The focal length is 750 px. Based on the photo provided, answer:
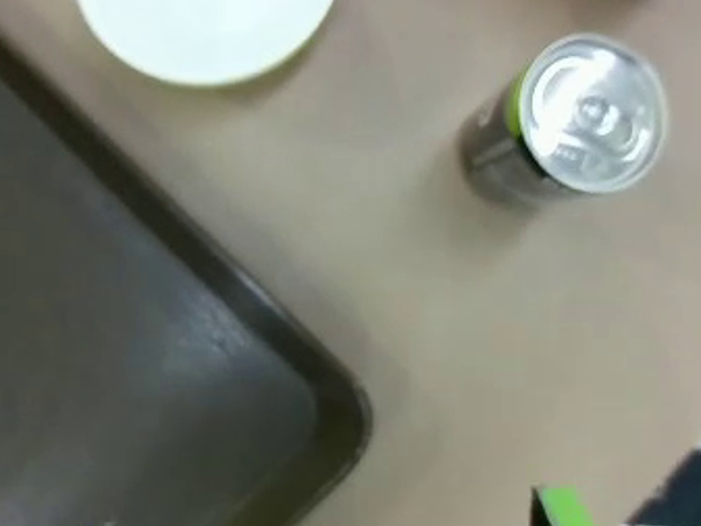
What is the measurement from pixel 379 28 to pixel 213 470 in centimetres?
20.9

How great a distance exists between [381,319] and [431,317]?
22 mm

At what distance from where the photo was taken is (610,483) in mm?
334

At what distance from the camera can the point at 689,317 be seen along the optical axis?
13.06 inches

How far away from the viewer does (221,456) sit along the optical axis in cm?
31.7

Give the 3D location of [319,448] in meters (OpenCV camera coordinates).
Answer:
(-0.013, 0.080, 0.321)

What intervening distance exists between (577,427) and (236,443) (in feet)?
0.510

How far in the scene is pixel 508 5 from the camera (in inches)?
13.05

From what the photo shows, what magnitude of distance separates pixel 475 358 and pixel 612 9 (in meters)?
0.176

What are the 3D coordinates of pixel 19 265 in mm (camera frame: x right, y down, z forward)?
(-141, 2, 302)

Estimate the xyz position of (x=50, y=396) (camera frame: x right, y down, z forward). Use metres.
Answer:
(-0.130, 0.059, 0.308)

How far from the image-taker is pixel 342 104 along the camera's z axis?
325mm

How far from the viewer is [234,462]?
0.318 metres

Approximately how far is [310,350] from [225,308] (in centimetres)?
4.0

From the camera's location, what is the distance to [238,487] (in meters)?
0.319

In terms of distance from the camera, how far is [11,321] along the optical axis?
30.4 cm

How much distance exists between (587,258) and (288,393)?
0.147 m

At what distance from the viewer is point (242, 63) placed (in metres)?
0.295
